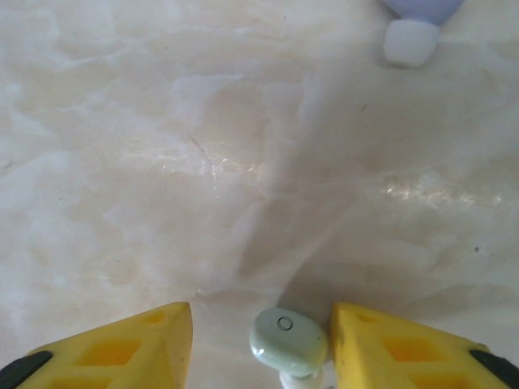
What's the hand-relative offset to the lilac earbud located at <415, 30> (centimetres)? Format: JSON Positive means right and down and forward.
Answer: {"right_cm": 3.5, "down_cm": -7.6, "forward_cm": 1.3}
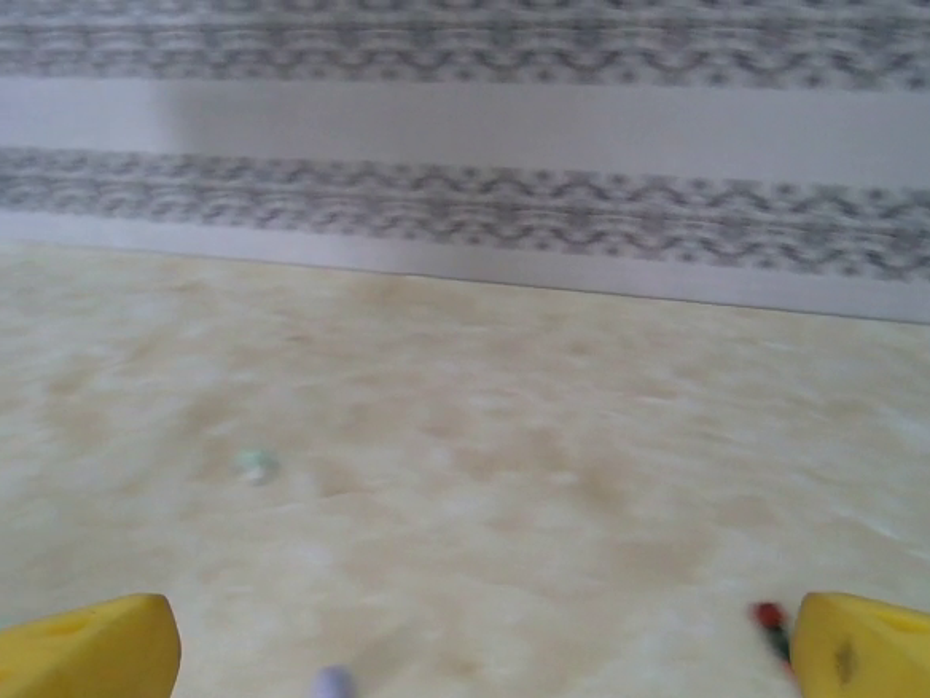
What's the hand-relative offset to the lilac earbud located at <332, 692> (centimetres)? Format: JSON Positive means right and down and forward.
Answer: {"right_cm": -6.8, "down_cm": 17.2, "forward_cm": 12.4}
